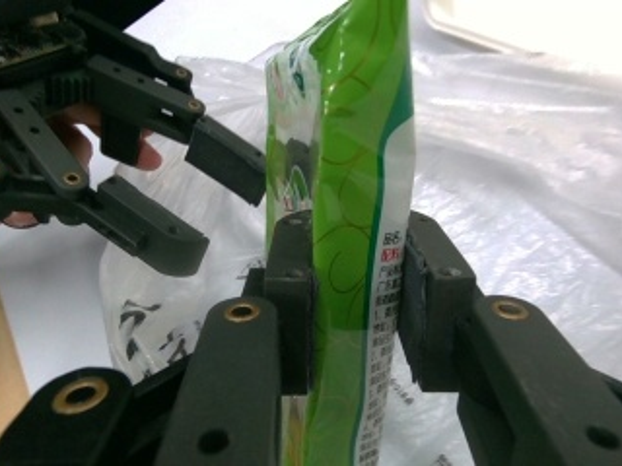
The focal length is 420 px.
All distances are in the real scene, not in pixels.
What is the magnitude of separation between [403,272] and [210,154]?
12.5cm

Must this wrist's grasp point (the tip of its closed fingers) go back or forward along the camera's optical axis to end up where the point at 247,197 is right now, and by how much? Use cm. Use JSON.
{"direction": "forward", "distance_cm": 8.4}

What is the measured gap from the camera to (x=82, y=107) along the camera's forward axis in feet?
0.631

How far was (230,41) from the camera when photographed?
363 millimetres

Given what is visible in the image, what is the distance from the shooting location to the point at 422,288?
0.079 meters

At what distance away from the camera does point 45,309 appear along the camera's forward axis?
0.935ft

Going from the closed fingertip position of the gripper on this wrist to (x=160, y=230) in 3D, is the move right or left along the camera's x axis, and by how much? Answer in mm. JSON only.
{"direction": "left", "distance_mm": 63}

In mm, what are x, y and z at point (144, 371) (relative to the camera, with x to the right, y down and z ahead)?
(-83, 70, 214)

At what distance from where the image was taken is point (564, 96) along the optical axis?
218mm

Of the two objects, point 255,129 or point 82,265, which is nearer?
point 255,129

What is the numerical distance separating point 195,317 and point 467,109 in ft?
0.626

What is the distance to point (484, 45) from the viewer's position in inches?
10.19

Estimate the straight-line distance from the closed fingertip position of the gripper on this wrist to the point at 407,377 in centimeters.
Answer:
9.0

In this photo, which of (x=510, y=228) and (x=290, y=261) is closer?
(x=290, y=261)

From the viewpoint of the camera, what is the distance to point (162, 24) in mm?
422

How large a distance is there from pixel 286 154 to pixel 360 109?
0.136ft

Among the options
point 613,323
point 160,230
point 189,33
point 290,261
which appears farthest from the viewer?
point 189,33

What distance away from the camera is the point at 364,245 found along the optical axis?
0.082 metres

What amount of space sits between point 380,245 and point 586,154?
0.560ft

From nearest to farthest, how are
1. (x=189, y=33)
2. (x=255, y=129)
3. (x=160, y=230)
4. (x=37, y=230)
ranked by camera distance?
(x=160, y=230)
(x=255, y=129)
(x=37, y=230)
(x=189, y=33)

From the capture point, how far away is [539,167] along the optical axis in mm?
206

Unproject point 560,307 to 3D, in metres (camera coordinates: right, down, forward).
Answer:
(0.105, 0.031, 0.172)

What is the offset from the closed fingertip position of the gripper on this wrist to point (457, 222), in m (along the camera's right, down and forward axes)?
(0.060, -0.014, 0.096)

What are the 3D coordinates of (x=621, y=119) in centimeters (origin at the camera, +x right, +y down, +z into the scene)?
(15.1, -5.5, 19.8)

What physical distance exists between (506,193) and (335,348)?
6.20 inches

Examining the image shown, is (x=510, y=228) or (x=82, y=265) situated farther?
(x=82, y=265)
